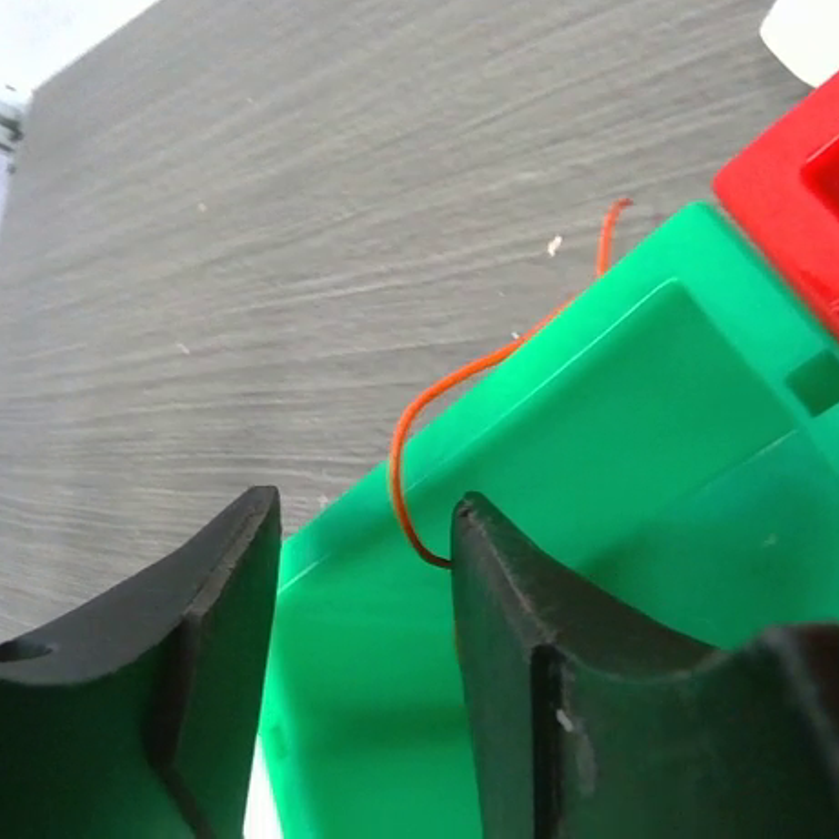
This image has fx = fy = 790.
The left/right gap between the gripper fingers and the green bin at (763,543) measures 8.6cm right.
